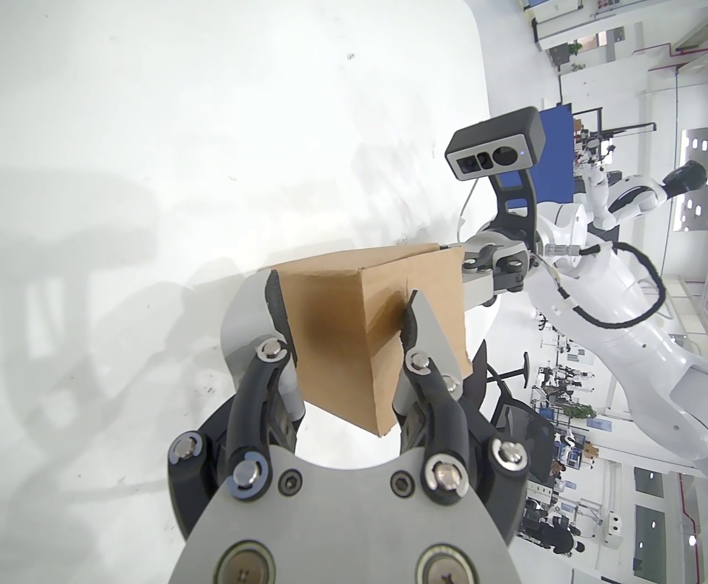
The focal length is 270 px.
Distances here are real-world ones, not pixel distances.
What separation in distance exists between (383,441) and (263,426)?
9.70 inches

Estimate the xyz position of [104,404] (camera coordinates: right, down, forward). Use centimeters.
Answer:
(-10.4, 4.5, 10.8)

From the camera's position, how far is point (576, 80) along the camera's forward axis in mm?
4369

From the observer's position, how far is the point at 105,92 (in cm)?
10.1

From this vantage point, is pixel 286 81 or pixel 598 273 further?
pixel 598 273

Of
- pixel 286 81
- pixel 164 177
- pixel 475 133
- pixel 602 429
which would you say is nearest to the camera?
pixel 164 177

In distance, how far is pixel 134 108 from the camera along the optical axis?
109mm

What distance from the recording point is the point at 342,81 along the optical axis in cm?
20.3

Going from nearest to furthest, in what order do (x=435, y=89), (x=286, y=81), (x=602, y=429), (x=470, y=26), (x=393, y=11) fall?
(x=286, y=81), (x=393, y=11), (x=435, y=89), (x=470, y=26), (x=602, y=429)

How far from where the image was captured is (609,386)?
5.417m

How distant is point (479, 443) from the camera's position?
7.5 cm

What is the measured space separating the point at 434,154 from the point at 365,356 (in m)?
0.315

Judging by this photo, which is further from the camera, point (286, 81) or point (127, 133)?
point (286, 81)

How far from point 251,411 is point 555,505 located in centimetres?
736.3

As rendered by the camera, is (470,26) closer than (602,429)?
Yes

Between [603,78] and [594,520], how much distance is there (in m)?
8.069

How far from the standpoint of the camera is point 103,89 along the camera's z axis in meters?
0.100

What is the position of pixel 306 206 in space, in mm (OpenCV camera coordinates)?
(-27, -65, 185)

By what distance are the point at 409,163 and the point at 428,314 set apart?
235 millimetres

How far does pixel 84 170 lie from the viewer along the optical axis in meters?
0.099

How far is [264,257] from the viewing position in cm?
16.3

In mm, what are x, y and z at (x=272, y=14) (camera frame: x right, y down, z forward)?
(-45, -179, 154)

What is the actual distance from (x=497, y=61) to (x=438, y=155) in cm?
416.5
